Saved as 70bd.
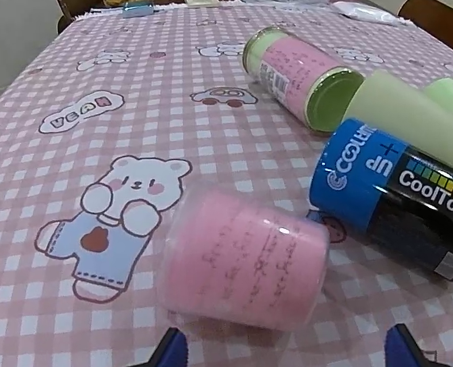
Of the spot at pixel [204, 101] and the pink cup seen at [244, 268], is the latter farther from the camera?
nope
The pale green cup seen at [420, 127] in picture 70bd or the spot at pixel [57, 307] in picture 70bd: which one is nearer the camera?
the spot at pixel [57, 307] in picture 70bd
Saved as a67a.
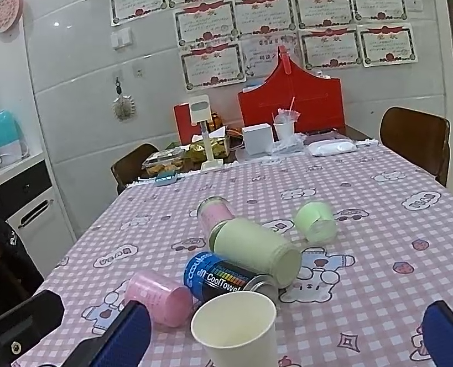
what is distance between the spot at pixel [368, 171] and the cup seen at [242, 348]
roughly 25.5 inches
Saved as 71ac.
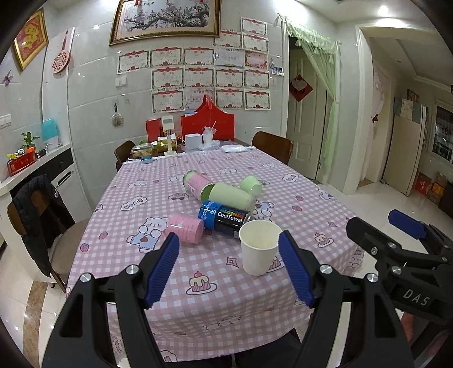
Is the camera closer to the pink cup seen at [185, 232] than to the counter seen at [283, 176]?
yep
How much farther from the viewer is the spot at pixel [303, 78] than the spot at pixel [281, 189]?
roughly 53.5 inches
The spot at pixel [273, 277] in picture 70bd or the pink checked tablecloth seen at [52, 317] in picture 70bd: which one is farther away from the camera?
the pink checked tablecloth seen at [52, 317] in picture 70bd
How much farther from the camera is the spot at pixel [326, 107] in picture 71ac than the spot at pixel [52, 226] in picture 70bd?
66.5 inches
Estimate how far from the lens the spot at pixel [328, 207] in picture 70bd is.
roughly 8.3 inches
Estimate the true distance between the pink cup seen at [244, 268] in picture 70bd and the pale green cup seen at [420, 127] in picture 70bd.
roughly 6.5 inches
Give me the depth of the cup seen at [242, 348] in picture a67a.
roughly 9.4 inches
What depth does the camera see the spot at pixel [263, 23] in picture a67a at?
roughly 55.5 inches
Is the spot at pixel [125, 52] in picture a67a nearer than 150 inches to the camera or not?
yep
